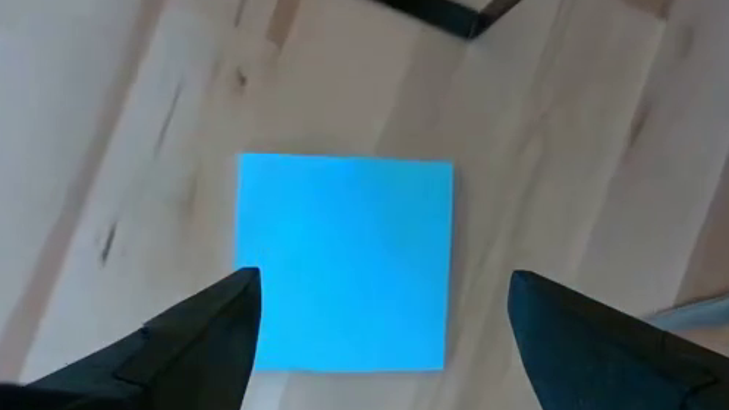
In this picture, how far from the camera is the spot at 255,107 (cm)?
17cm.

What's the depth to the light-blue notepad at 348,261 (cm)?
17cm.

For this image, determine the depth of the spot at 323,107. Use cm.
18cm.

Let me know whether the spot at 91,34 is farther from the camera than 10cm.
Yes.

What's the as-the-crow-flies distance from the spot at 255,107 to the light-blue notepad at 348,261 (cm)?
7cm.

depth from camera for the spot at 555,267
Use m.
0.19m.

